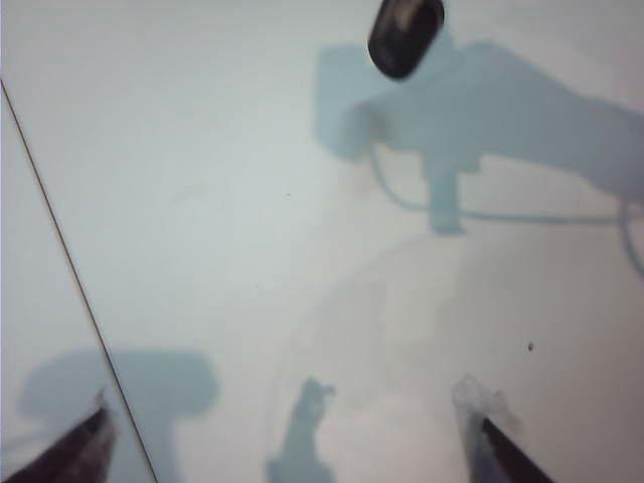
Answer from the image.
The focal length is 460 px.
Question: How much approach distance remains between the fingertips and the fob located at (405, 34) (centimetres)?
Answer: 17.5 centimetres

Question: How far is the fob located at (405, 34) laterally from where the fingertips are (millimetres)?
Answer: right 43 millimetres

